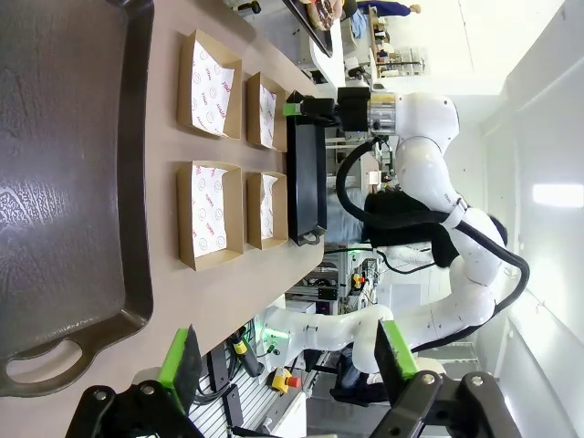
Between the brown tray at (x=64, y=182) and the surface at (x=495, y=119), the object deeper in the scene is the surface at (x=495, y=119).
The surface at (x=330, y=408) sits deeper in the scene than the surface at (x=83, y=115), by 306.5 centimeters.
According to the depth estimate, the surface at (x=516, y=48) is 309.4 centimeters from the camera.
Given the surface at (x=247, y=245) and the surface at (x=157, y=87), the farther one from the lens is the surface at (x=247, y=245).
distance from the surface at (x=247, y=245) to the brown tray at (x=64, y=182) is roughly 38.5 centimeters
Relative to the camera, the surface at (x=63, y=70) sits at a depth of 23.6 centimeters.
